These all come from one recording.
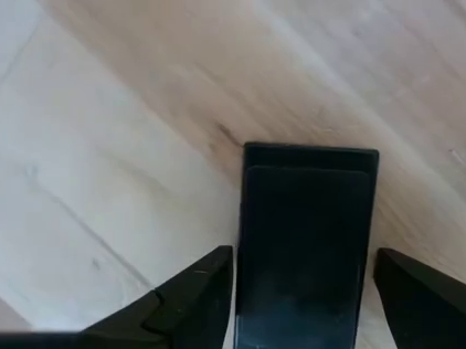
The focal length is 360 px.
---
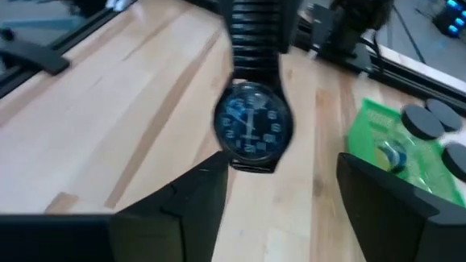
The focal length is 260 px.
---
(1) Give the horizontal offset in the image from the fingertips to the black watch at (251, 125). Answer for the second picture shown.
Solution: left by 0.5in
